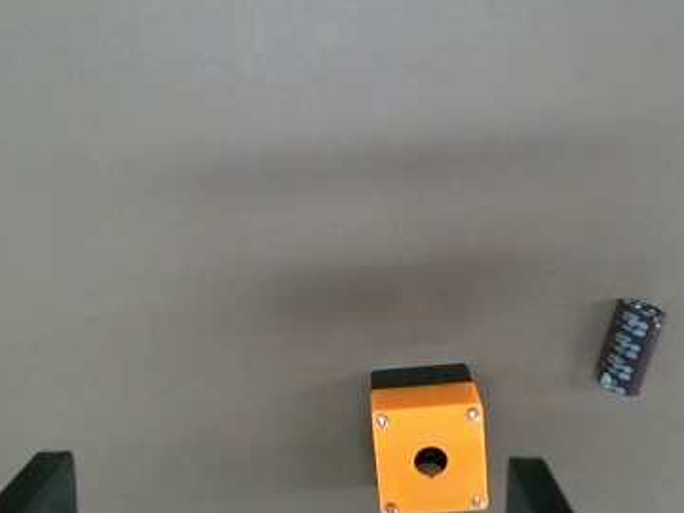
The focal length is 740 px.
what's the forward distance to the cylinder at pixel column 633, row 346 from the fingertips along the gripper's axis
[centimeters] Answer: 32.7 centimeters
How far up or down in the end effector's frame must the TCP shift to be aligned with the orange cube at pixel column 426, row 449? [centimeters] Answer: Down: 14.1 centimeters
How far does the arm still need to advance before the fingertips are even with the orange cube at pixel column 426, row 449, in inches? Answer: 12.5 inches
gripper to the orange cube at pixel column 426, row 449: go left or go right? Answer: Right
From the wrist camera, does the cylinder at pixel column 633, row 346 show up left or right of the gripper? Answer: Right
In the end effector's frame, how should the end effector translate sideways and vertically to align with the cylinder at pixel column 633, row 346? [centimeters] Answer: Right: 20.9 centimeters, then down: 7.3 centimeters
